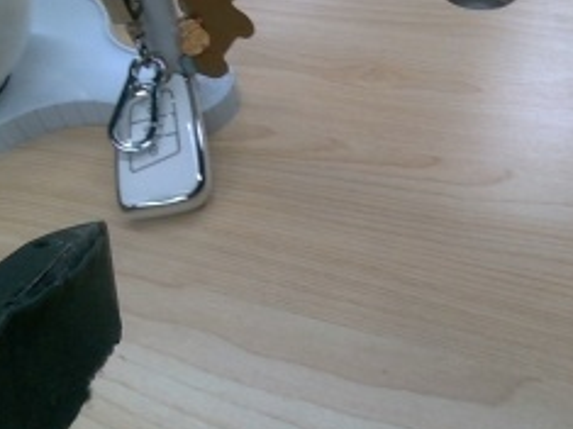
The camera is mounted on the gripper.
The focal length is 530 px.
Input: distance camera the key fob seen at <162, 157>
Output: 23.5 cm.
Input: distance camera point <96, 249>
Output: 8.5 cm.
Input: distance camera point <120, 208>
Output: 23.3 cm.
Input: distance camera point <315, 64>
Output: 30.2 cm.
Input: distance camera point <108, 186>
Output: 26.0 cm.
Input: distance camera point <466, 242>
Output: 21.1 cm.
